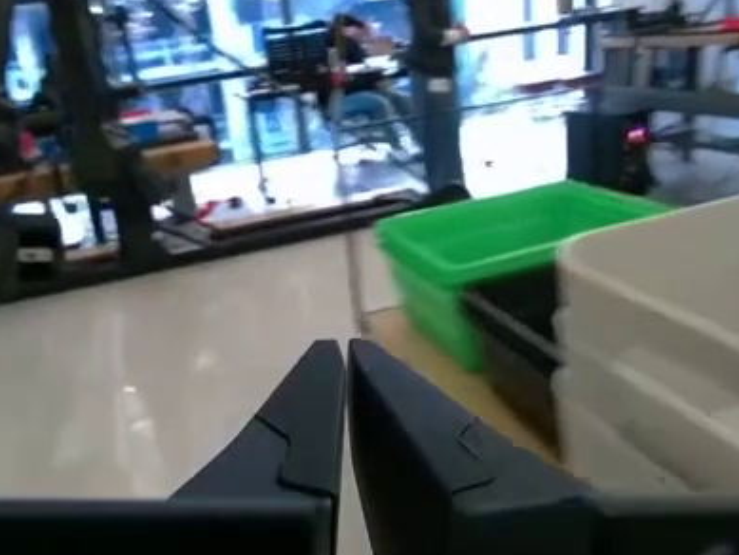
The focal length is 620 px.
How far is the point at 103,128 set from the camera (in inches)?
25.27

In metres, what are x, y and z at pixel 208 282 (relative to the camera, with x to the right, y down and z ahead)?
(-0.172, 0.005, 0.647)

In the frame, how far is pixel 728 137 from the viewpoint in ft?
9.75

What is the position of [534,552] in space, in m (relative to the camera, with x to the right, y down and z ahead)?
(0.012, 0.020, 0.047)

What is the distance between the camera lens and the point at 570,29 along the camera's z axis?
11.706 ft

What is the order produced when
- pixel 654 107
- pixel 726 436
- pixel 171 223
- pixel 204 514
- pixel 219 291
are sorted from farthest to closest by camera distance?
pixel 654 107 > pixel 171 223 > pixel 219 291 > pixel 726 436 > pixel 204 514

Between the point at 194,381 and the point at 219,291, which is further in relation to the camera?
the point at 219,291

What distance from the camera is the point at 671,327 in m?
0.16

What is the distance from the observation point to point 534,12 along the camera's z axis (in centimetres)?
356.0

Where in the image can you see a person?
(430, 61)

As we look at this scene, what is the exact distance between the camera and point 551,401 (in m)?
0.30

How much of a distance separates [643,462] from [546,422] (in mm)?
137

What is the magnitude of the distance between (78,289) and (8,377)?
0.618 ft

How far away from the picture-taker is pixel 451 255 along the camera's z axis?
46.7 centimetres

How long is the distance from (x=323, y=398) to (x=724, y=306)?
206 millimetres

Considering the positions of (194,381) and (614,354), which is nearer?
(614,354)

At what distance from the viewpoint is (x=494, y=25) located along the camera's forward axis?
3.55 meters

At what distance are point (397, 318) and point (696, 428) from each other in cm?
31.4
